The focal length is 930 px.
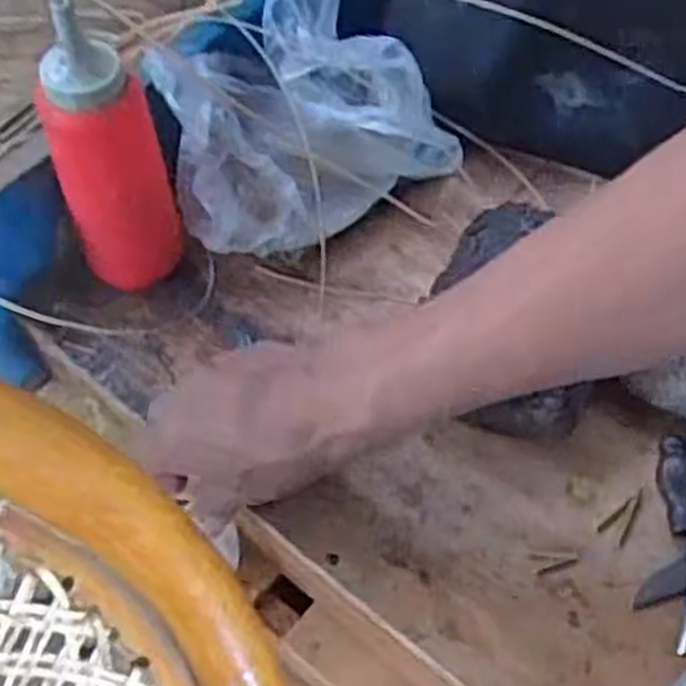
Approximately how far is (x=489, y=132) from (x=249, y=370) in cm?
26.2

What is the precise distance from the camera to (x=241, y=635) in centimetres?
29.3

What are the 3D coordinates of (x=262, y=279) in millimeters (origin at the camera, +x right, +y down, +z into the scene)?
(-47, -38, 558)

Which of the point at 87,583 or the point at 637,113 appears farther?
the point at 637,113

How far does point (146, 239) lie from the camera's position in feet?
1.69

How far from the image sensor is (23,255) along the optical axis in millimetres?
513

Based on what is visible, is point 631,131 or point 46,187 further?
point 631,131

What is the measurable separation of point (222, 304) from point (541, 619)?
0.25 metres

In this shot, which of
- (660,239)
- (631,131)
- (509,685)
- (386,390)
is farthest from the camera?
(631,131)

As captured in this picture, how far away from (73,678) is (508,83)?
1.348 feet

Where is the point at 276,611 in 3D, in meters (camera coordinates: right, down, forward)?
(-0.038, 0.155, 0.539)

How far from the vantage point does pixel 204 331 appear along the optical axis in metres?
0.54

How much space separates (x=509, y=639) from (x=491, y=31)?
32.6cm

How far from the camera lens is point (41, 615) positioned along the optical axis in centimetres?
25.7

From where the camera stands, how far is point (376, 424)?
1.247 feet

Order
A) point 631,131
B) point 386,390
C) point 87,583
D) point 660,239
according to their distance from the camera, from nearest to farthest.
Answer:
1. point 87,583
2. point 660,239
3. point 386,390
4. point 631,131

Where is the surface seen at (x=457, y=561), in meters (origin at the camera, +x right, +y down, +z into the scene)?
(0.058, 0.110, 0.463)

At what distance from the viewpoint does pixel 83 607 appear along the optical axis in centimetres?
26.7

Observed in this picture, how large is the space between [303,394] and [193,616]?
0.417 feet

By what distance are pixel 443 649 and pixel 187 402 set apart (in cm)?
16.9

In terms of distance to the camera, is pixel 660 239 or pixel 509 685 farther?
pixel 509 685

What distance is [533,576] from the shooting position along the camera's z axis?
459 mm

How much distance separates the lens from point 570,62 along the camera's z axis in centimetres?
52.1
